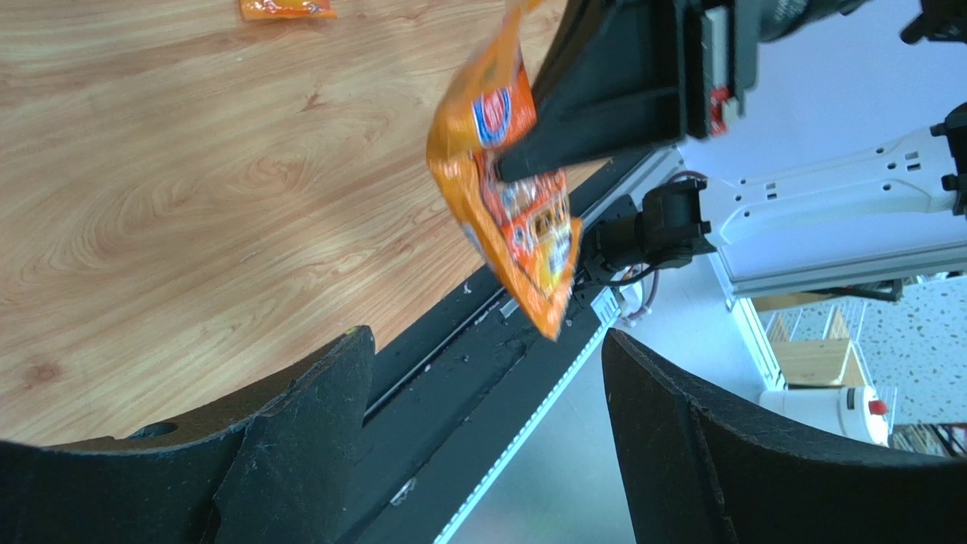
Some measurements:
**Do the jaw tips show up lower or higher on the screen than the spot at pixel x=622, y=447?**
higher

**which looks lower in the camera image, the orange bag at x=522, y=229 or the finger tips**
the finger tips

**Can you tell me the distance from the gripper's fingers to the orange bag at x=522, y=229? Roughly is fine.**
around 3 in

